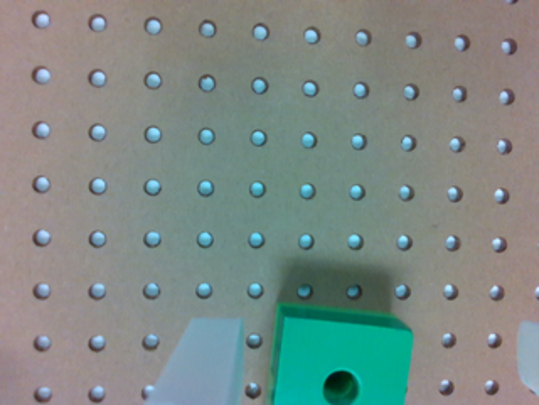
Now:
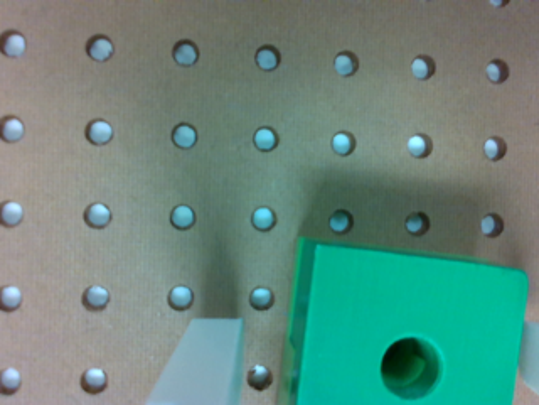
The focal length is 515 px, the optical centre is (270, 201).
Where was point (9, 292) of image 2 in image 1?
[97, 339]
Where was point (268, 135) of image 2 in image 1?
[258, 236]
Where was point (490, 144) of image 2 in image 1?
[403, 238]
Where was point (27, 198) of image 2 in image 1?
[108, 281]
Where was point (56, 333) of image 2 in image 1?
[126, 364]
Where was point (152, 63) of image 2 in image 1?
[185, 195]
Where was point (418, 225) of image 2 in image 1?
[355, 291]
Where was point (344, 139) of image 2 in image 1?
[307, 237]
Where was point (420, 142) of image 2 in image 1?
[356, 238]
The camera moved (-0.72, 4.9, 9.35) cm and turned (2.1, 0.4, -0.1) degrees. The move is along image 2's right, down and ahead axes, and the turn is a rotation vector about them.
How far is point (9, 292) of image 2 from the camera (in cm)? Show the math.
Same point in image 1: (97, 339)
Lens distortion: small
Corrected for the turn = (97, 339) rotated by (-2.1, -0.4, 0.1) degrees = (91, 359)
Disparity in x = 91 - 9 = 82 px
Pixels from centre = 91 - 270 = -179 px
Depth = (focal length * move right - pixels from centre * move ahead) / disparity = (515 * (-0.72) - (-179) * 9.35) / 82 = (-370.8 - (-1673.65)) / 82 = 1302.85 / 82 = 15.9 cm
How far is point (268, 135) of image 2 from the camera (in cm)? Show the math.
Same point in image 1: (258, 236)
Lens distortion: small
Corrected for the turn = (258, 236) rotated by (-2.1, -0.4, 0.1) degrees = (254, 255)
Disparity in y = 255 - 135 = 120 px
Pixels from centre = 255 - 201 = 54 px
Depth = (focal length * move down - pixels from centre * move ahead) / disparity = (515 * 4.9 - 54 * 9.35) / 120 = (2523.5 - 504.9) / 120 = 2018.6 / 120 = 16.8 cm
